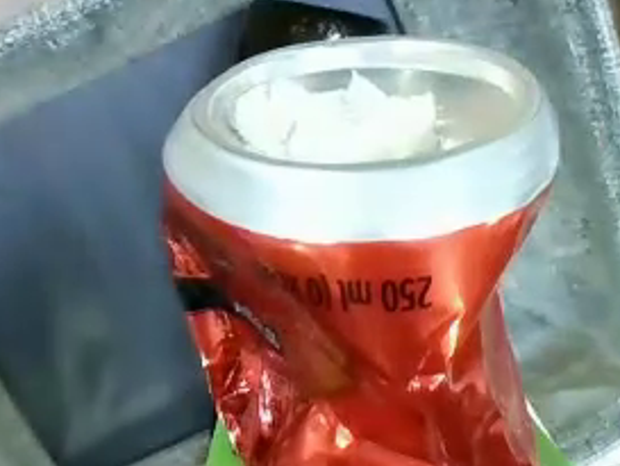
the red can at (357, 394) z-depth: 4.1 in
lens-to-spot at (382, 12) distance: 12.6 in
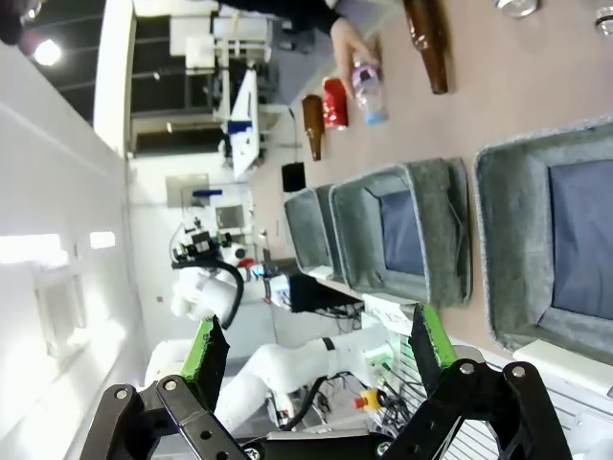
the CAN basket at (537, 239) z-depth: 13.3 in
lens-to-spot at (245, 148) distance: 74.5 in
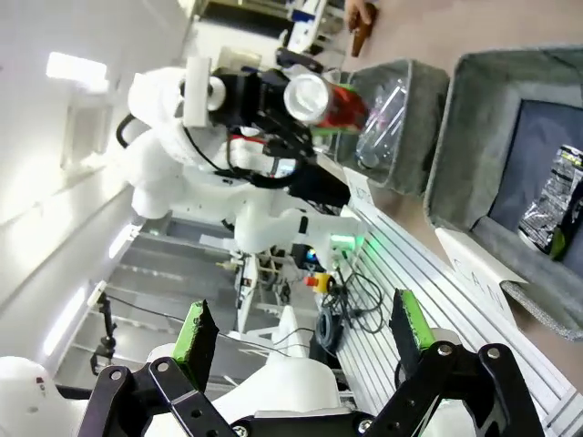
the spot at (36, 228) z-depth: 80.7 in
lens-to-red can at (333, 101) distance: 12.3 in
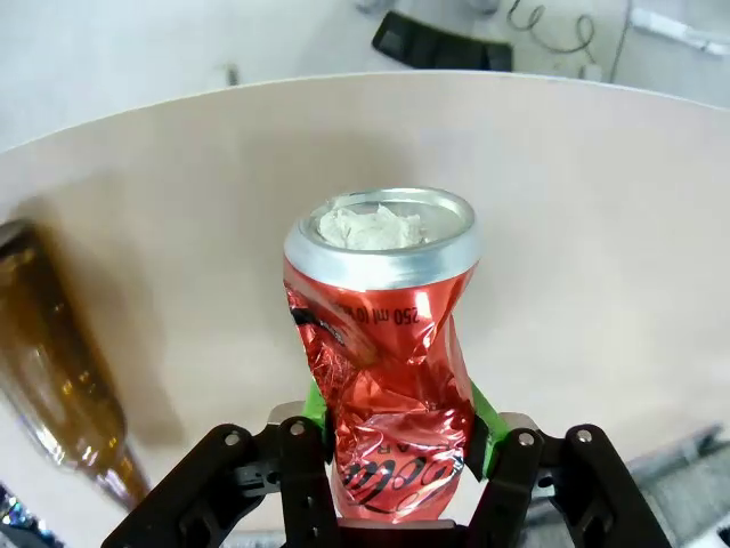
the spot at (367, 177) z-depth: 6.0 in
lens-to-red can at (383, 344) distance: 3.9 in
